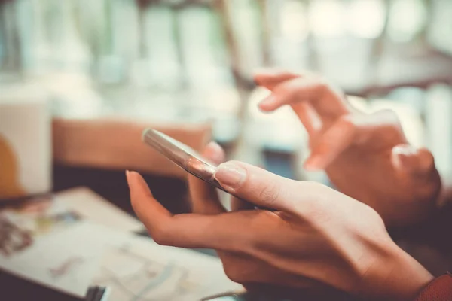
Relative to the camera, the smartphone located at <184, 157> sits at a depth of 15.2 inches.
